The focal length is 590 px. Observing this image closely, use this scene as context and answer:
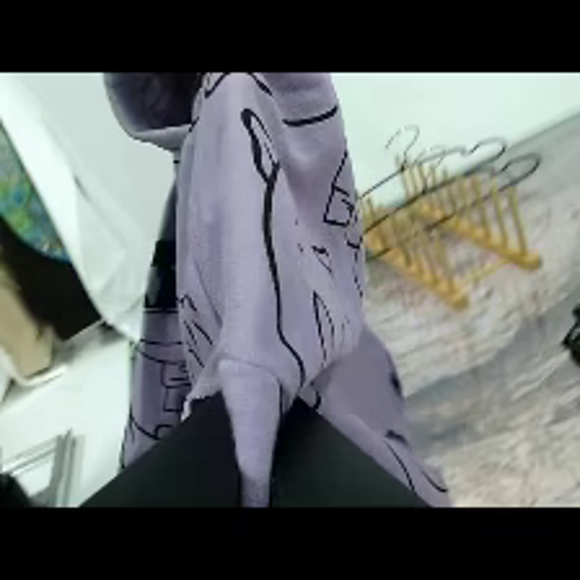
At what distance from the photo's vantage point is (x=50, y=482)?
2.533ft

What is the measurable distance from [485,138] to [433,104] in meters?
0.130

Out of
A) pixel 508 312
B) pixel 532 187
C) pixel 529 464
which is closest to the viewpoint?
pixel 529 464

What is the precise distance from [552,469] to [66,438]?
647 mm

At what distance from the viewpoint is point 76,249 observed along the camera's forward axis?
1.177 m

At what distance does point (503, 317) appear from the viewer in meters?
0.684

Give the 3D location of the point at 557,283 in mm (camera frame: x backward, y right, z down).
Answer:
(-696, 358, -45)

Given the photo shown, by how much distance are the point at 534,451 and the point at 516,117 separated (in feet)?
2.869

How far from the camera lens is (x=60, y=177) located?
1.129m

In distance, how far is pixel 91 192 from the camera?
1.152 metres

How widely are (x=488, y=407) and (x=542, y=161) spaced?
0.640 metres

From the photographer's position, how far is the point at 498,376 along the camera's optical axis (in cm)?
60.2

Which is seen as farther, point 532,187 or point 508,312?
point 532,187

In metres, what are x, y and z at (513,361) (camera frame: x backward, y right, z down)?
(-0.614, 0.270, 0.041)

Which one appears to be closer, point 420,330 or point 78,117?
point 420,330

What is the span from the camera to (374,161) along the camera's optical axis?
3.809 feet

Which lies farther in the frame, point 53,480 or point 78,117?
point 78,117

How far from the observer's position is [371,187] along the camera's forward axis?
1180 millimetres

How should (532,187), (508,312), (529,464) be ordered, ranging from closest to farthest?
1. (529,464)
2. (508,312)
3. (532,187)

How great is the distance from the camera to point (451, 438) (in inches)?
21.89

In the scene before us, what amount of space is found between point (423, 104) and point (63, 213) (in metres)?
0.720

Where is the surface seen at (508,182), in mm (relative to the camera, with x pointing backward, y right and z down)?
(-1012, 437, -237)

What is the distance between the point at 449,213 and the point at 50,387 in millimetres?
764
